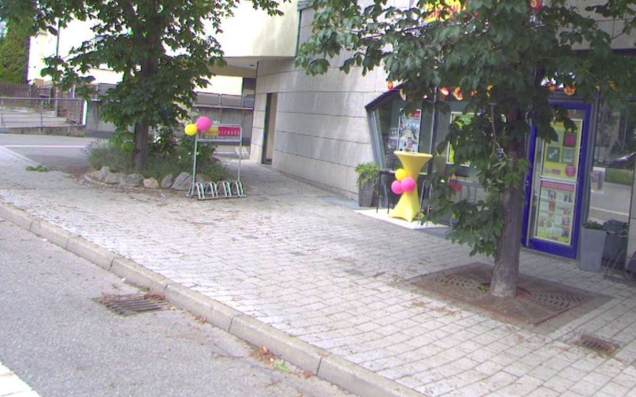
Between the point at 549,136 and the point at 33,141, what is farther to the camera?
the point at 33,141

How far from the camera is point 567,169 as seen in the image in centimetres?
811

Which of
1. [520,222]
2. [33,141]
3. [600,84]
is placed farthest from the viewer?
[33,141]

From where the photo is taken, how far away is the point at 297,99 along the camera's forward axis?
1497 centimetres

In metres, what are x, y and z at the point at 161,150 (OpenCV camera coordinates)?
(-3.38, -1.05, 13.75)

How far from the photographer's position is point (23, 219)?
26.0 ft

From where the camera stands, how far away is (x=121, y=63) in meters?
11.8

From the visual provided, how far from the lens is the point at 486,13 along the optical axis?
3966 mm

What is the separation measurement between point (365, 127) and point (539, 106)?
659 cm

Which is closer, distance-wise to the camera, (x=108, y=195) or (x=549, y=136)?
(x=549, y=136)

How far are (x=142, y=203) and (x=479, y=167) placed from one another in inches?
251

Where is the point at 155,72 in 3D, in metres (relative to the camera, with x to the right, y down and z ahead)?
(-3.13, -2.42, 12.19)

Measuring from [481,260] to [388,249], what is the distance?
49.5 inches

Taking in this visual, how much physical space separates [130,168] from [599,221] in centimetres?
859

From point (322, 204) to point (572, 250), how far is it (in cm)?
478

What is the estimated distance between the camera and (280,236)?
27.4 feet

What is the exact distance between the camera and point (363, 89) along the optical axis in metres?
12.0

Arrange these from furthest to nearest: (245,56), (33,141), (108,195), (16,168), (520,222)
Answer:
(33,141), (245,56), (16,168), (108,195), (520,222)

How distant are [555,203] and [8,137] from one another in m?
16.1

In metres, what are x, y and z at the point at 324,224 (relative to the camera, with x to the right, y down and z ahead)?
(0.13, 0.39, 9.33)

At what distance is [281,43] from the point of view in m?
15.5

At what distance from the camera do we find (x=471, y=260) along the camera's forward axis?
7583 mm

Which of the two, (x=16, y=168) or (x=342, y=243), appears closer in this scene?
(x=342, y=243)
